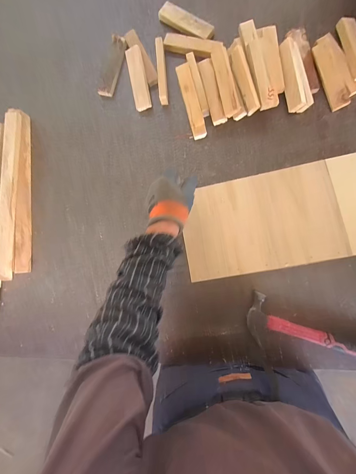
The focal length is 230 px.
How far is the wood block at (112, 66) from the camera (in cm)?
62.2
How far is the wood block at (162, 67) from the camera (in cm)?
59.7
